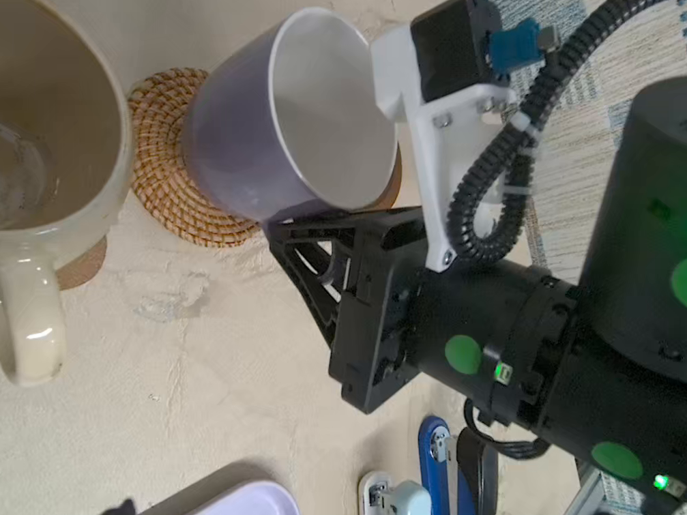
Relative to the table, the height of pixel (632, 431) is 0.221 meters.
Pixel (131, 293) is 0.000 meters above the table.
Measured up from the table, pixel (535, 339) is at 0.196 meters.
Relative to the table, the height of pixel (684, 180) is 0.251 meters.
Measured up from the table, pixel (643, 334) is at 0.234 meters.
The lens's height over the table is 0.276 meters.
